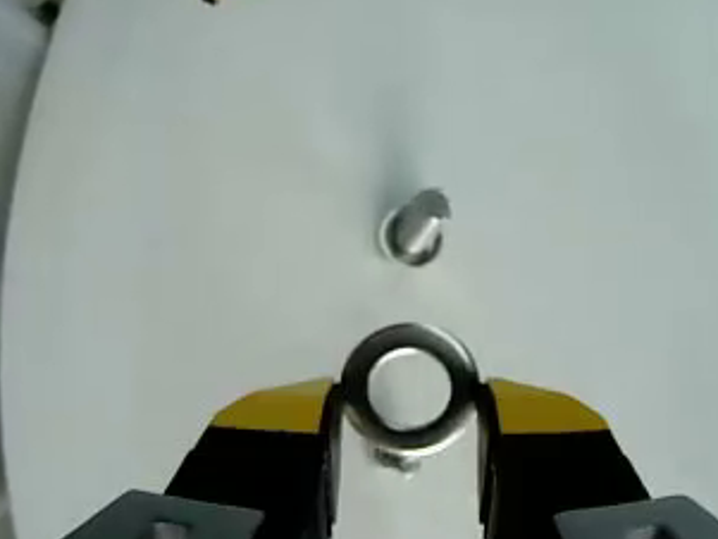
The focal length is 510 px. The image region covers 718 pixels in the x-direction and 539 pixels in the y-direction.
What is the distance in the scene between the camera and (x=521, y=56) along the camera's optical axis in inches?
13.37

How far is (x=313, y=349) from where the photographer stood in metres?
0.275

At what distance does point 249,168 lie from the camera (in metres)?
0.294

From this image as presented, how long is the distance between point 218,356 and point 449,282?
0.137 m

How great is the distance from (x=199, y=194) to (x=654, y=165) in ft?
1.060

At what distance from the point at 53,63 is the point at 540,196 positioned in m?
0.355

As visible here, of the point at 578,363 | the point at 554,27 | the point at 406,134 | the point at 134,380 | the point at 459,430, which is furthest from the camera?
the point at 554,27

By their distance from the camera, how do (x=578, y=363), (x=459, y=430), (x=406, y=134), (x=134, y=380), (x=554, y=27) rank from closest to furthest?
(x=459, y=430), (x=134, y=380), (x=578, y=363), (x=406, y=134), (x=554, y=27)

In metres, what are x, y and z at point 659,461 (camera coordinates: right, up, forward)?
(0.192, -0.139, 0.279)

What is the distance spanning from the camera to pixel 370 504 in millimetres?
258

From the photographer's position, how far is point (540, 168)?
12.52 inches

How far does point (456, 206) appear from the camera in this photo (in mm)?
305

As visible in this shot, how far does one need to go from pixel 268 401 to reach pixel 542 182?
271mm

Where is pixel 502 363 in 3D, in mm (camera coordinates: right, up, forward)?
(82, -57, 285)

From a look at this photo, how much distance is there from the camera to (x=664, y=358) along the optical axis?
296 millimetres

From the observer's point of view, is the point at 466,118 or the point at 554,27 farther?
the point at 554,27

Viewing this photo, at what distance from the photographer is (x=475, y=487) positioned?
0.871ft

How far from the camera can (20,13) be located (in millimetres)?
270

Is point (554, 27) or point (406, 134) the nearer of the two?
point (406, 134)

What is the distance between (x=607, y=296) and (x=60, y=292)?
337 mm

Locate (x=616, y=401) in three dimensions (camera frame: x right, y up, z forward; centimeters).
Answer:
(15.9, -9.1, 28.6)

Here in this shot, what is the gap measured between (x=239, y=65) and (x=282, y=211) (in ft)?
0.353

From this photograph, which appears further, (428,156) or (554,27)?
(554,27)
